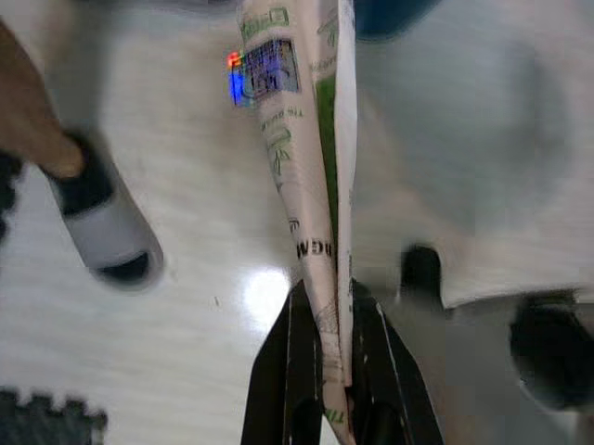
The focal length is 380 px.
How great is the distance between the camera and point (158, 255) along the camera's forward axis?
0.557 meters

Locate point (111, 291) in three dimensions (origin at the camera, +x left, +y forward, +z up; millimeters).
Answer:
(270, 549, -100)

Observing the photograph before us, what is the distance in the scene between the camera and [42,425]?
55.6cm

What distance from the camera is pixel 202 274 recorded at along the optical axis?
55.8 cm

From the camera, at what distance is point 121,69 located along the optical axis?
53.9 cm

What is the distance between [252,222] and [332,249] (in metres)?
0.484

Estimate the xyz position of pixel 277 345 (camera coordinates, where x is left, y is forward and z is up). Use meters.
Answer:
(0.004, 0.077, -0.025)

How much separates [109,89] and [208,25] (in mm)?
169

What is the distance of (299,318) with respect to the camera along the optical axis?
0.265 ft

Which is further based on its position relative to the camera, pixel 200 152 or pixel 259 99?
pixel 200 152

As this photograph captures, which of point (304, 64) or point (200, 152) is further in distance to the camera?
point (200, 152)

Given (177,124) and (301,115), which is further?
(177,124)

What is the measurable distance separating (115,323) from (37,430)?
0.643 ft

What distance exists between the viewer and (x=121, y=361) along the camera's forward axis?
55.2 centimetres

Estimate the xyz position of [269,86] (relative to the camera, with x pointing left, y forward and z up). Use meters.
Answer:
(0.007, 0.095, 0.034)

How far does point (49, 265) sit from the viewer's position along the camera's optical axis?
1.768 feet

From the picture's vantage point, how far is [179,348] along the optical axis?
56.2 cm

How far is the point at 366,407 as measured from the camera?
0.236 ft

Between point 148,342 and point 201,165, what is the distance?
27.1cm

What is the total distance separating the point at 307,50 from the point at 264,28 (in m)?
0.013

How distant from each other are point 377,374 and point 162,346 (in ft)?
1.818
